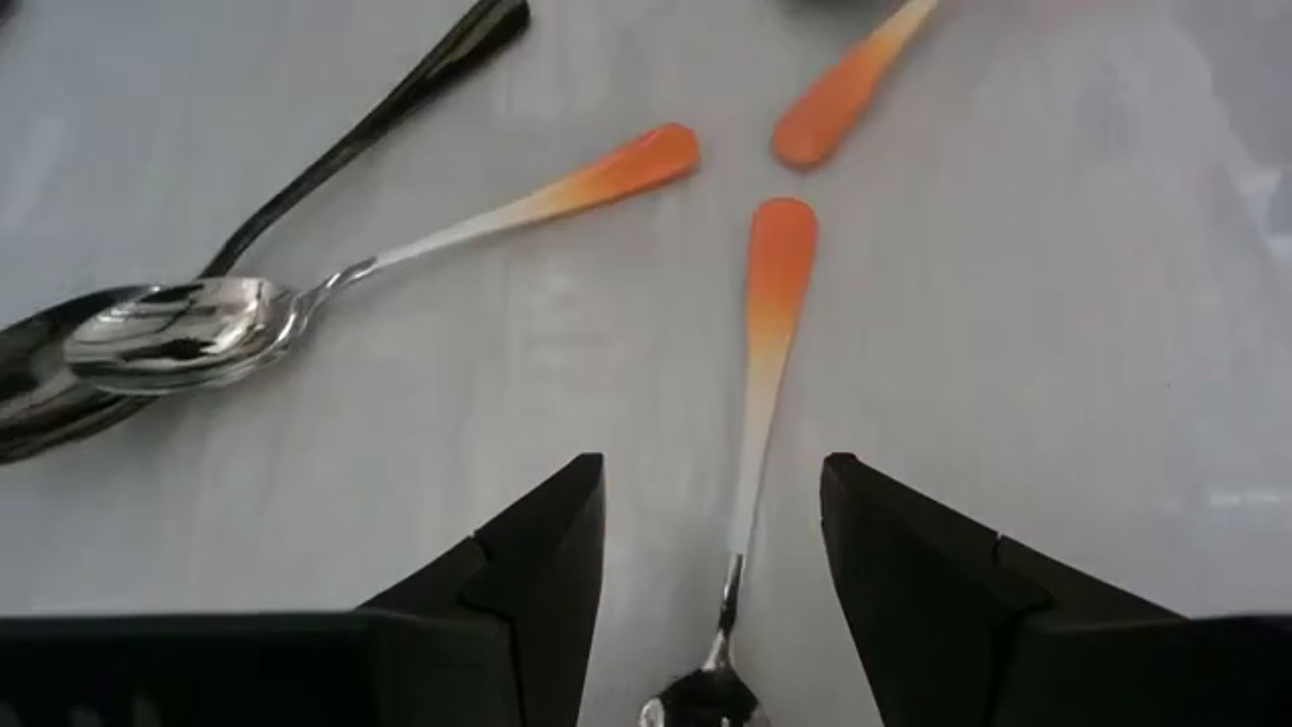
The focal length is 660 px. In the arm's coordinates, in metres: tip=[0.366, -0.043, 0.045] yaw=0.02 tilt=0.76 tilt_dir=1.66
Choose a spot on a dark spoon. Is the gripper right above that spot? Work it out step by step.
Dark spoon: pixel (364, 132)
Going straight down, the gripper lands at: (709, 525)
Offset right in the picture ≈ -0.100 m
Offset up in the picture ≈ 0.116 m
Picture right, in the arm's axes = (cos(yaw), sin(yaw)) = (cos(0.02), sin(0.02)) = (1.000, 0.020)
Picture up, in the arm's axes = (-sin(yaw), cos(yaw)) = (-0.020, 1.000)
Move = offset right × picture right + offset up × picture up = -0.100 × (1.000, 0.020) + 0.116 × (-0.020, 1.000) = (-0.102, 0.114) m
New position = tip + move = (0.366, -0.043) + (-0.102, 0.114) = (0.264, 0.071) m
Length of the move = √((-0.102)² + 0.114²) = 0.153 m
Lined up (within 0.02 m)? 0.153 ≥ 0.02, so no
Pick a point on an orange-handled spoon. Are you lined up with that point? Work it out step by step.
Orange-handled spoon: pixel (764, 346)
Going straight down, the gripper lands at: (709, 525)
Offset right in the picture ≈ 0.015 m
Offset up in the picture ≈ 0.044 m
Picture right, in the arm's axes = (cos(yaw), sin(yaw)) = (cos(0.02), sin(0.02)) = (1.000, 0.020)
Picture up, in the arm's axes = (-sin(yaw), cos(yaw)) = (-0.020, 1.000)
Move = offset right × picture right + offset up × picture up = 0.015 × (1.000, 0.020) + 0.044 × (-0.020, 1.000) = (0.014, 0.044) m
New position = tip + move = (0.366, -0.043) + (0.014, 0.044) = (0.380, 0.001) m
Length of the move = √(0.014² + 0.044²) = 0.046 m
Lined up (within 0.02 m)? 0.046 ≥ 0.02, so no
